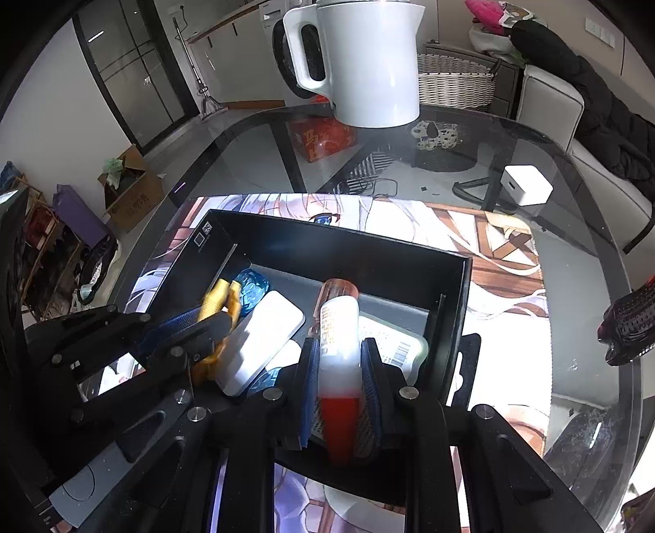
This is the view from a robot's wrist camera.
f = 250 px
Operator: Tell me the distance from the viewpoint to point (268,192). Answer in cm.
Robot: It's roughly 27.9 cm from the lens.
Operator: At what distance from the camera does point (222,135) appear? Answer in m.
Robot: 0.415 m from the camera.
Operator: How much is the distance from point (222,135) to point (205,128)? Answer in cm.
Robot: Approximately 179.4 cm.
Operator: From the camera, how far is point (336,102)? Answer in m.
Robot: The camera is 0.320 m from point (336,102).
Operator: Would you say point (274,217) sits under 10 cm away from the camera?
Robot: No.
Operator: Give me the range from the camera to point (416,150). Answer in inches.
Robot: 11.1 in from the camera.
